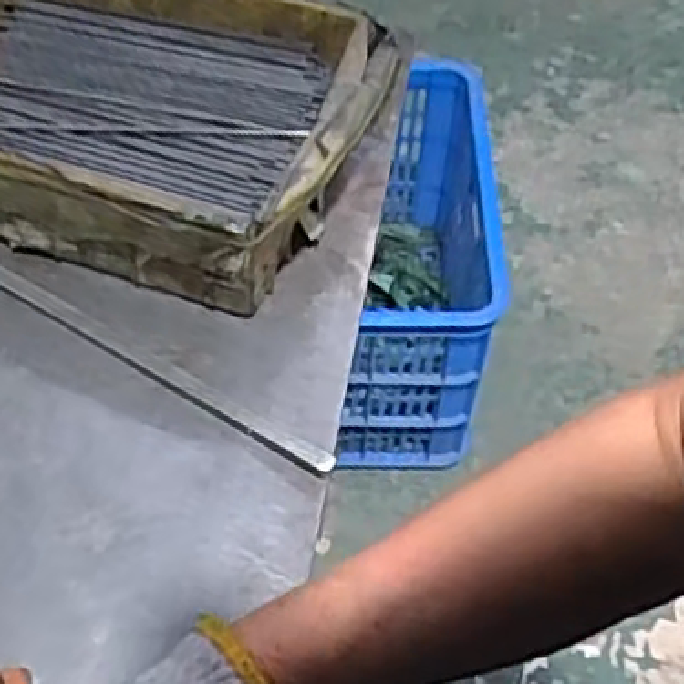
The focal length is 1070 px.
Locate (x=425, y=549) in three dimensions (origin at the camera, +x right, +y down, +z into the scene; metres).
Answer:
(0.029, 0.071, 0.371)

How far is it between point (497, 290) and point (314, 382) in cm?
57.7

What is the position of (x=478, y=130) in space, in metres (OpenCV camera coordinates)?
(0.160, -0.248, 1.263)

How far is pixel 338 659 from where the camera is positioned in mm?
357

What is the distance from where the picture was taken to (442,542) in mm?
371

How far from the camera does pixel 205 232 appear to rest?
1.649 ft

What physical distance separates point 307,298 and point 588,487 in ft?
0.77

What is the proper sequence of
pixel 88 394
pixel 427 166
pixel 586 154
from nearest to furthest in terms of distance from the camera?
pixel 88 394 → pixel 427 166 → pixel 586 154

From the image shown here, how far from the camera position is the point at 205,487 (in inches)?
19.74

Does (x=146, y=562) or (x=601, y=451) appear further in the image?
(x=146, y=562)

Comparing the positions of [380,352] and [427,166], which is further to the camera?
[427,166]

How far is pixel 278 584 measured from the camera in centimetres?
48.2

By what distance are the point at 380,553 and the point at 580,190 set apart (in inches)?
50.68

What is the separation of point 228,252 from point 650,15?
154.0 cm

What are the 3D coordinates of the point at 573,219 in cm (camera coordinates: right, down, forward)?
(33.1, -17.5, 154.7)

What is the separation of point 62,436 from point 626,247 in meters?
1.16

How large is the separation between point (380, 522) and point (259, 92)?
778 millimetres

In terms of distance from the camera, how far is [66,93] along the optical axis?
59.2cm

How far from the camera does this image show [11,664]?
17.77 inches

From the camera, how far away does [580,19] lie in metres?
1.85

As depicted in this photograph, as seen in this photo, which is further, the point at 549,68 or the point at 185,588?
the point at 549,68

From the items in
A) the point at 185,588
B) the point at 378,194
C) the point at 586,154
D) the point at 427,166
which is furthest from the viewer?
the point at 586,154

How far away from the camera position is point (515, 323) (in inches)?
57.19
